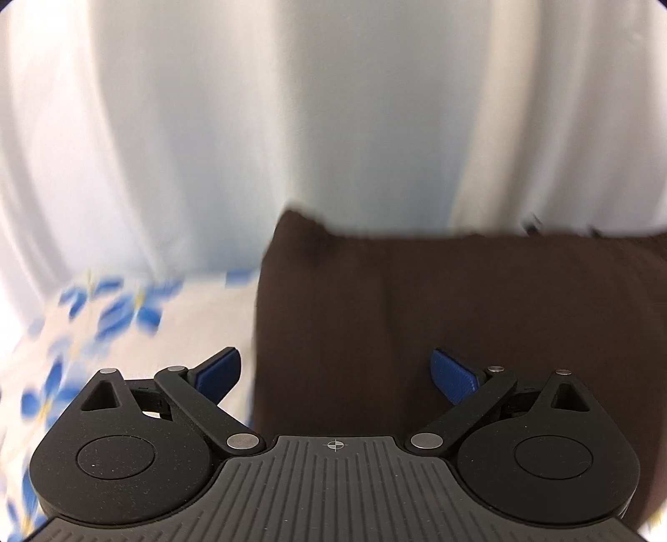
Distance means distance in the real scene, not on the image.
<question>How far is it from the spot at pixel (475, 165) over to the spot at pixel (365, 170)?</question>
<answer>That's roughly 124 mm.</answer>
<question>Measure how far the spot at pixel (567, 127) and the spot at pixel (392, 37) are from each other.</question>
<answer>I'd say 250 mm.</answer>
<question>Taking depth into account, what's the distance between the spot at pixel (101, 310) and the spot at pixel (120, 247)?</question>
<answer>Looks like 85 mm.</answer>
